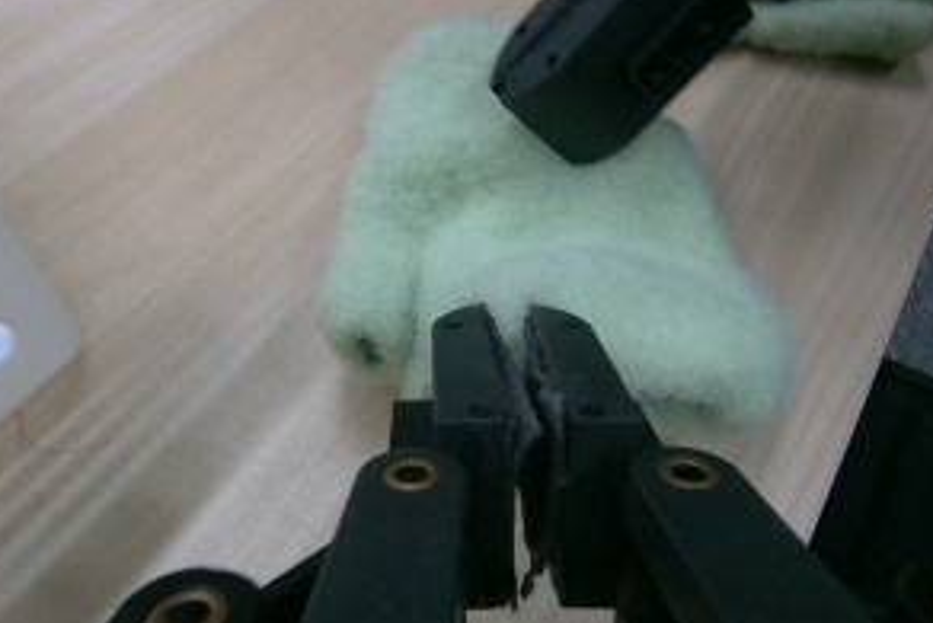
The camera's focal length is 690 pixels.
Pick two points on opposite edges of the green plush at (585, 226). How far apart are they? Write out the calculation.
Actual size ~ 7.4 cm
Edge pixels: (347, 195), (731, 246)
Apparent size = sqrt((731 - 347)**2 + (246 - 195)**2) = 387 px
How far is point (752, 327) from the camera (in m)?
0.102
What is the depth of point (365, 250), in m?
0.121
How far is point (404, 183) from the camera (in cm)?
13.6
